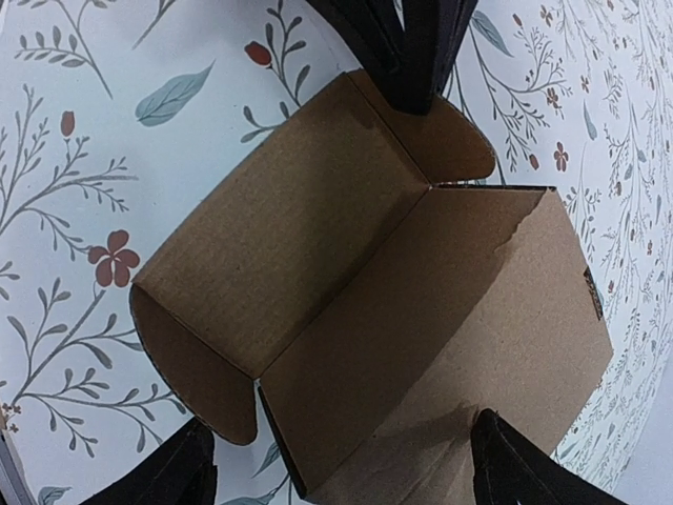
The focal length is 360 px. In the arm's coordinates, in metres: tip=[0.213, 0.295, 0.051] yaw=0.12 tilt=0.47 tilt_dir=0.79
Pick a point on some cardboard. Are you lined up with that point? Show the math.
Cardboard: at (393, 302)
Spot straight below the gripper: (342, 435)
Error right in the image ≈ 0.022 m
Error up in the image ≈ 0.034 m
Image right, in the arm's axes = (cos(yaw), sin(yaw)) = (cos(0.12), sin(0.12)) = (0.993, 0.120)
Image up, in the arm's axes = (-sin(yaw), cos(yaw)) = (-0.120, 0.993)
Move = error right × image right + error up × image up = 0.022 × (0.993, 0.120) + 0.034 × (-0.120, 0.993) = (0.018, 0.036) m
Target = tip + move = (0.213, 0.295) + (0.018, 0.036) = (0.231, 0.331) m
Distance to move = √(0.018² + 0.036²) = 0.040 m
Lined up (within 0.02 m)? 0.040 ≥ 0.02, so no
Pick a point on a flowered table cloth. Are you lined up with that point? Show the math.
Flowered table cloth: at (134, 102)
Spot straight below the gripper: (342, 435)
Error right in the image ≈ -0.055 m
Error up in the image ≈ 0.100 m
Image right, in the arm's axes = (cos(yaw), sin(yaw)) = (cos(0.12), sin(0.12)) = (0.993, 0.120)
Image up, in the arm's axes = (-sin(yaw), cos(yaw)) = (-0.120, 0.993)
Move = error right × image right + error up × image up = -0.055 × (0.993, 0.120) + 0.100 × (-0.120, 0.993) = (-0.067, 0.093) m
Target = tip + move = (0.213, 0.295) + (-0.067, 0.093) = (0.146, 0.388) m
Distance to move = √((-0.067)² + 0.093²) = 0.115 m
Lined up (within 0.02 m)? 0.115 ≥ 0.02, so no
